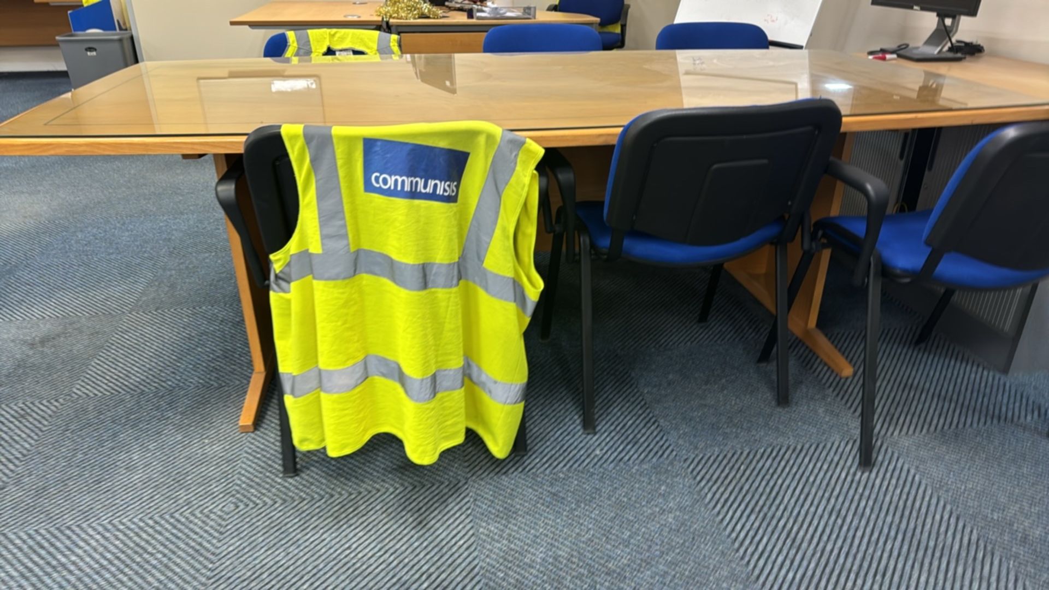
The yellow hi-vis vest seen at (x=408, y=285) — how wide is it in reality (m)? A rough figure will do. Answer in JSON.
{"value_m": 0.6}
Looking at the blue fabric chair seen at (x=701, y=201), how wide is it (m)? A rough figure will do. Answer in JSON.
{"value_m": 0.7}
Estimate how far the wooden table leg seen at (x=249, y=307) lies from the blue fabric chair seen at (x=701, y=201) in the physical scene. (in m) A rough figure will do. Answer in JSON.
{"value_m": 1.1}
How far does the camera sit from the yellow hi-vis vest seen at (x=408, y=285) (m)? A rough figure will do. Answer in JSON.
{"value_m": 1.5}
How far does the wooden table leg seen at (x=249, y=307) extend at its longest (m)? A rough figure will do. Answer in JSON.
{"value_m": 0.7}
